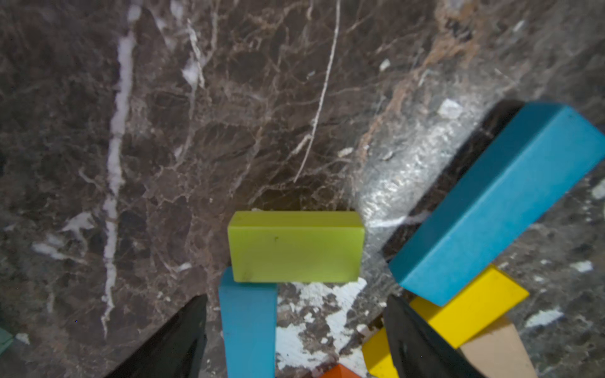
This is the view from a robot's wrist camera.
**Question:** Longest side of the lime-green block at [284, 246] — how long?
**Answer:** 5.9 centimetres

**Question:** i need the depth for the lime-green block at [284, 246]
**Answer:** 9.5 centimetres

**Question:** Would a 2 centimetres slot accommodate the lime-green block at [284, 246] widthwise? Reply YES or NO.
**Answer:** NO

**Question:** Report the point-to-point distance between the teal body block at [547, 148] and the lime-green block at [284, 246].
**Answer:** 10.5 centimetres

